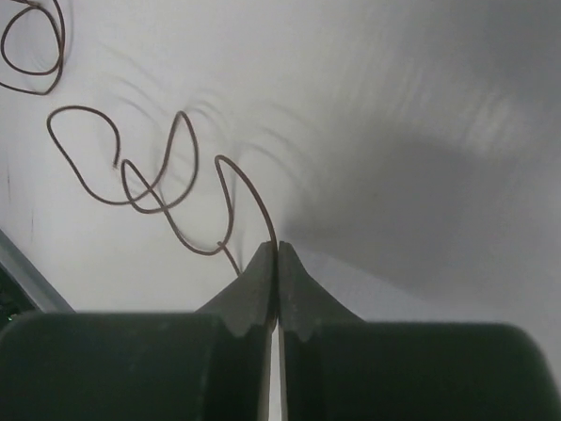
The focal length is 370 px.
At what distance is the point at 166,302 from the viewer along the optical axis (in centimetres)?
21.8

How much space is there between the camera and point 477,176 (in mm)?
115

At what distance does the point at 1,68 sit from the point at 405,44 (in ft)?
0.94

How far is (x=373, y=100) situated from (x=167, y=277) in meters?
0.15

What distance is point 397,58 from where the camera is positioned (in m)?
0.12

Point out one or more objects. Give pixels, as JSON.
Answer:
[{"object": "brown cable", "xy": [258, 201]}]

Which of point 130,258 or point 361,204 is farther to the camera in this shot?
point 130,258

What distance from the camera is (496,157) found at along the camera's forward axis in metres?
0.11

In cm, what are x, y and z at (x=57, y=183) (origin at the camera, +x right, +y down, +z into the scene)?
(-15.9, -2.0, 25.6)

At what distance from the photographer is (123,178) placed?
0.698 feet

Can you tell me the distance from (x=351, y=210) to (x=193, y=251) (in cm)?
9.4

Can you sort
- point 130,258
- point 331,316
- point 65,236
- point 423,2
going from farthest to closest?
point 65,236 > point 130,258 > point 423,2 > point 331,316

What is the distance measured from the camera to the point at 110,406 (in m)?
0.03

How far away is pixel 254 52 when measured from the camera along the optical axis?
147mm

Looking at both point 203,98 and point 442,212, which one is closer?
point 442,212

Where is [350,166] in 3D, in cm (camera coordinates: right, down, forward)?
(2.6, -1.7, 13.7)

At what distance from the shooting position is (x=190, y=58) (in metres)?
0.17
